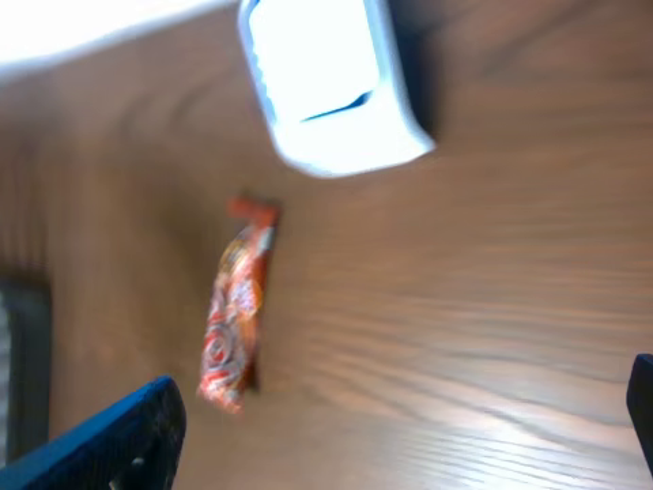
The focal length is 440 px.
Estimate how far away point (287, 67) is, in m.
0.270
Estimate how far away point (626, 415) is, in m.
0.257
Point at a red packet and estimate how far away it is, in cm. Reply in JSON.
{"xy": [238, 287], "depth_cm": 36.3}
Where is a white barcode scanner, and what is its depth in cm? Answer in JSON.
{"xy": [320, 46], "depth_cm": 25.7}
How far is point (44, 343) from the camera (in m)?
0.523
